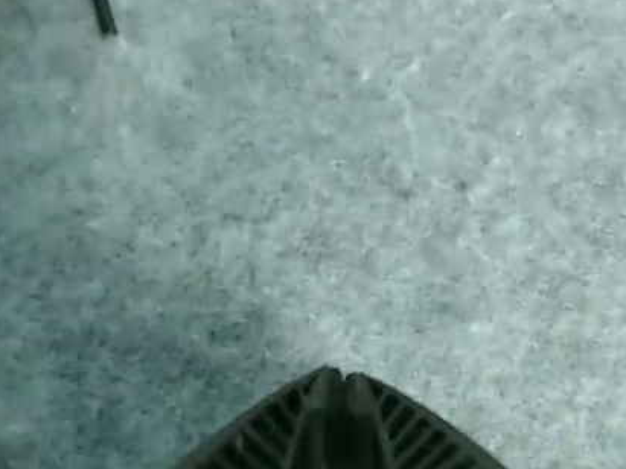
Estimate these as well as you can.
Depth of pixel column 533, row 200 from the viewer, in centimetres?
16.2
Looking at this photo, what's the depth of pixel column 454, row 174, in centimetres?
16.2
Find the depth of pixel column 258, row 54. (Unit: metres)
0.167
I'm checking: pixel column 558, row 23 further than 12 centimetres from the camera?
yes
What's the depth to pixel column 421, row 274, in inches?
6.1
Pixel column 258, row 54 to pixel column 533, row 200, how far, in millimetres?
74
